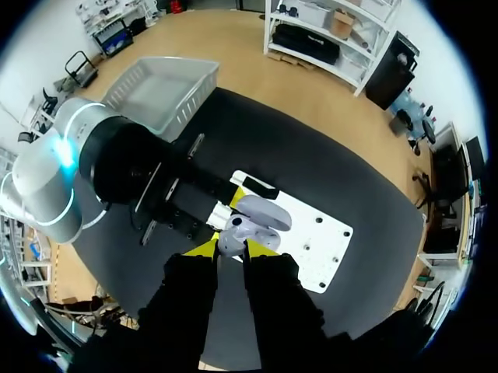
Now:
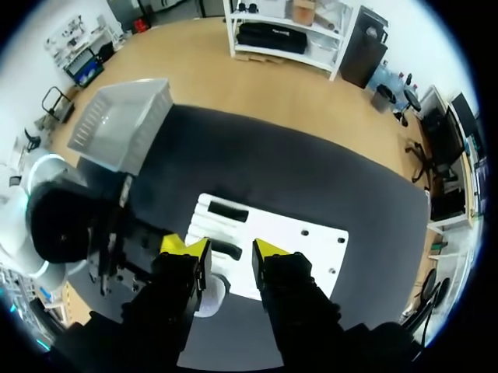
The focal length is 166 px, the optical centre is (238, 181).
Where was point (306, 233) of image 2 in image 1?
[320, 220]
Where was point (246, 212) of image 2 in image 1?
[276, 191]
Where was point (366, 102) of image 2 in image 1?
[385, 124]
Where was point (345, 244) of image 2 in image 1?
[349, 238]
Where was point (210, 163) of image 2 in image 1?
[247, 145]
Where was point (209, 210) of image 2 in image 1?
[243, 185]
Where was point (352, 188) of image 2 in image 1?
[362, 192]
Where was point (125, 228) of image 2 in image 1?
[189, 177]
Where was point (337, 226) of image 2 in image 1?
[345, 221]
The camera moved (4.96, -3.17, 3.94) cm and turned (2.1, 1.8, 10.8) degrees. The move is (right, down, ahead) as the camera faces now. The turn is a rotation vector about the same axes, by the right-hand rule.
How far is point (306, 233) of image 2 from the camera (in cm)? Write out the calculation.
Match in image 1: (320, 220)
Lens distortion: too large to triangulate
Depth ≈ 25.9 cm
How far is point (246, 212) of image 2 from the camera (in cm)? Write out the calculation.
Match in image 1: (276, 191)
Lens distortion: small
Corrected for the turn = (276, 191) rotated by (-2.1, -1.8, -10.8) degrees = (272, 190)
Parallax in x = 272 − 246 = 26 px
Pixels from centre = 272 − 238 = 34 px
Depth = (focal length × move right − pixels from centre × move ahead) ÷ parallax = (166 × 4.96 − 34 × 3.94) ÷ 26 = (823.36 − 133.96) ÷ 26 = 689.4 ÷ 26 = 26.5 cm
